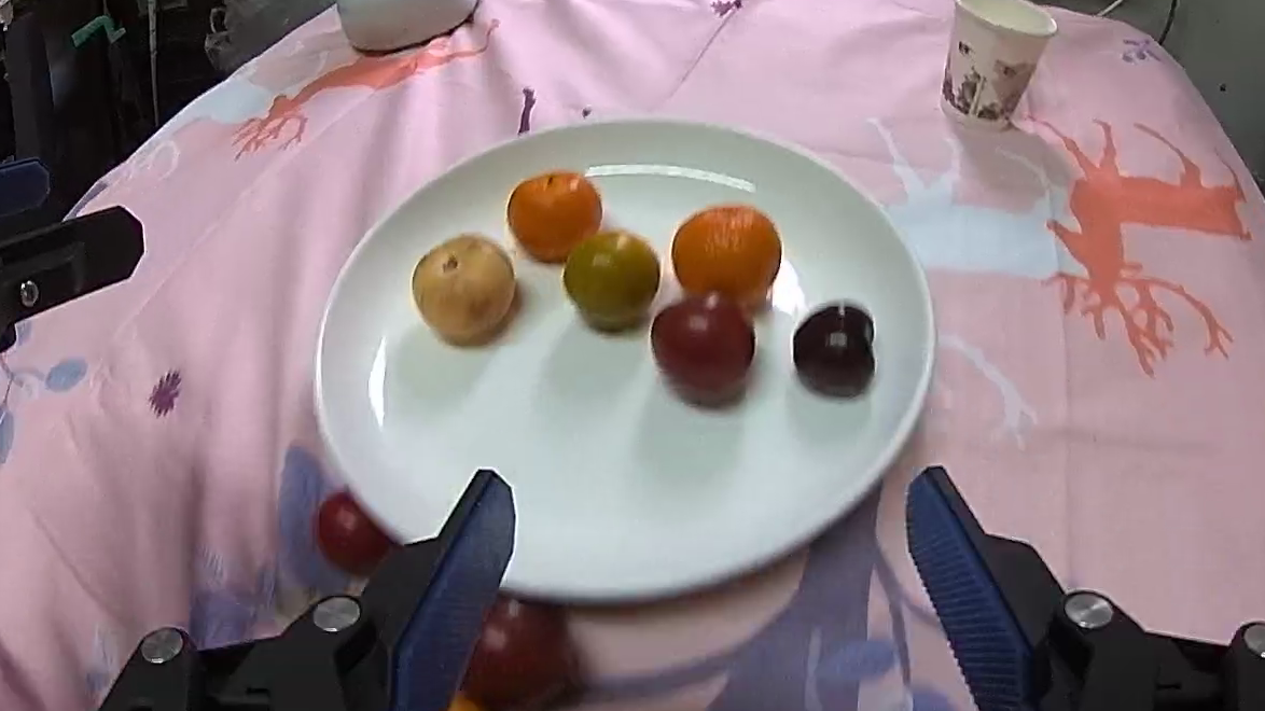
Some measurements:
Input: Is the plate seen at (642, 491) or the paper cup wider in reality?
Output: the plate
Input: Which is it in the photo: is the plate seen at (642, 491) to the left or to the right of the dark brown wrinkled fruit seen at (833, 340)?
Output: left
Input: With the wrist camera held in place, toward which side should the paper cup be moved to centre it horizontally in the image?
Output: left
